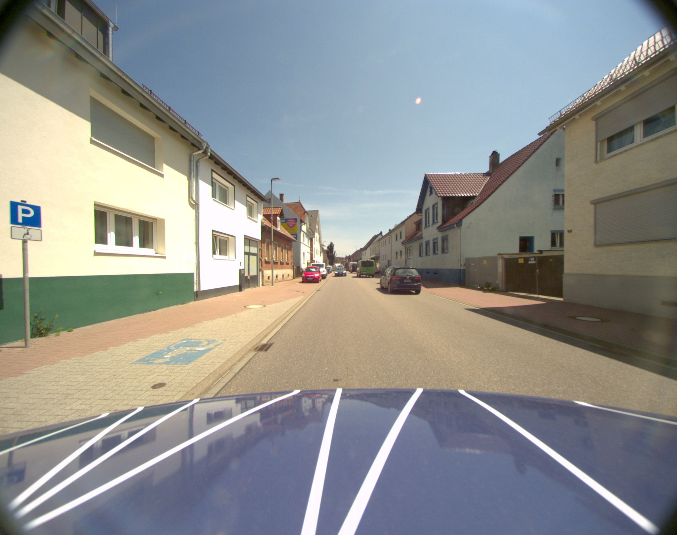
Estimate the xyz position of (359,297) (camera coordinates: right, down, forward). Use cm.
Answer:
(103, 145, 1246)

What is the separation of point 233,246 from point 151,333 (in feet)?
25.9

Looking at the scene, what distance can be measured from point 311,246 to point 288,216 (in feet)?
31.7

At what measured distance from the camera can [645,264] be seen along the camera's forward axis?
648 centimetres

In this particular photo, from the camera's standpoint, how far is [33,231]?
4379 millimetres

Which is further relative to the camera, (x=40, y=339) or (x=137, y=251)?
(x=137, y=251)

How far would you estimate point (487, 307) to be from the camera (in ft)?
30.9

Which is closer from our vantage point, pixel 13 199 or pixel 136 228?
pixel 13 199

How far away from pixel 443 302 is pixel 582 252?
4957 millimetres

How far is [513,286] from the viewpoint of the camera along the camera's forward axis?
11794 mm

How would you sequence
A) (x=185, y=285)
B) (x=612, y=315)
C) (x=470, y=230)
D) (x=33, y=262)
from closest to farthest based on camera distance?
1. (x=33, y=262)
2. (x=612, y=315)
3. (x=185, y=285)
4. (x=470, y=230)

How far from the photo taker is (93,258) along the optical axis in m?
5.89

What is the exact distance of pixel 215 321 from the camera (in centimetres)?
716

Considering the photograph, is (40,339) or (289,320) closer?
(40,339)

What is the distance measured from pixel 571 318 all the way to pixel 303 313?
8357 millimetres

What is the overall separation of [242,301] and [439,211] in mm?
16838

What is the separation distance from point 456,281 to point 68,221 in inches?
742

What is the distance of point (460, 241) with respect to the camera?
16407 mm

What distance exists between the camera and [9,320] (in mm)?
4429

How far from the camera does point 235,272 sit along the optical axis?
519 inches

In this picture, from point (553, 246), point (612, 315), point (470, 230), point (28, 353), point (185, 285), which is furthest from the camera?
point (553, 246)

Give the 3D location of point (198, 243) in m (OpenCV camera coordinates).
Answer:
(-5.89, -1.13, 9.91)

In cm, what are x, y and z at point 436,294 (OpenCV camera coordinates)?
(560, 139, 1373)
